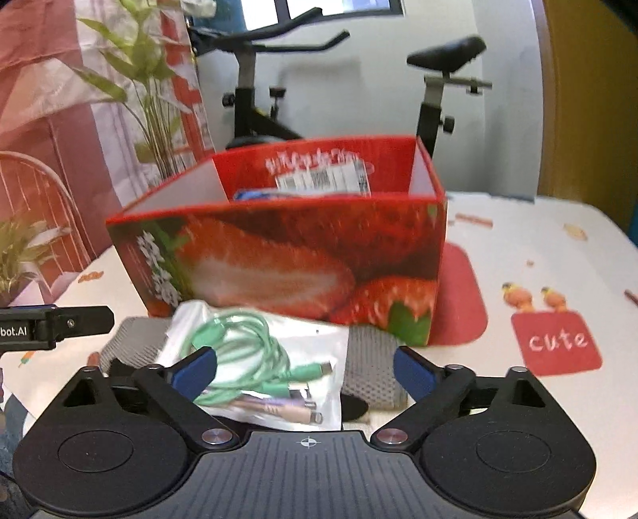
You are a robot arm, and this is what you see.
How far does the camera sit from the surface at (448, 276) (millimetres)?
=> Around 298 mm.
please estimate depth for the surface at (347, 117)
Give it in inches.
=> Around 41 in.
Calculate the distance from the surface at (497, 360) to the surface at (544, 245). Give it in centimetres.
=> Around 23 cm.
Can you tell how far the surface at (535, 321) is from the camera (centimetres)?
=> Around 22 cm.
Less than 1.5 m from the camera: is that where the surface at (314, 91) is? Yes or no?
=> Yes.
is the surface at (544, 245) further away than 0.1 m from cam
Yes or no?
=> Yes.
